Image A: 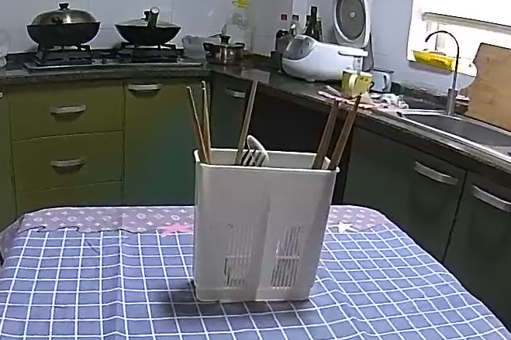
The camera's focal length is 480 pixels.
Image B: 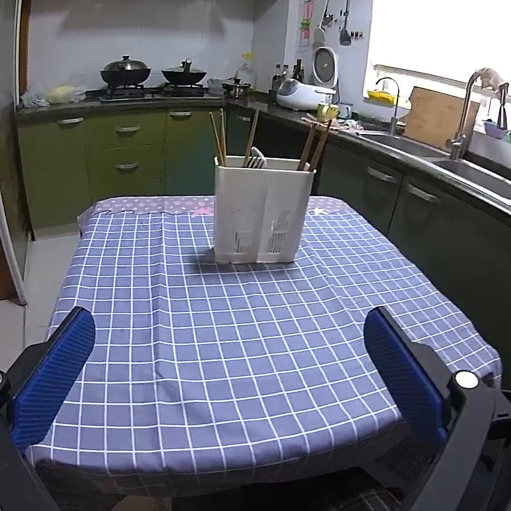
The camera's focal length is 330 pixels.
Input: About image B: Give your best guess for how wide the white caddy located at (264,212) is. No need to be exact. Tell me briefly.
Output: 14 cm, roughly.
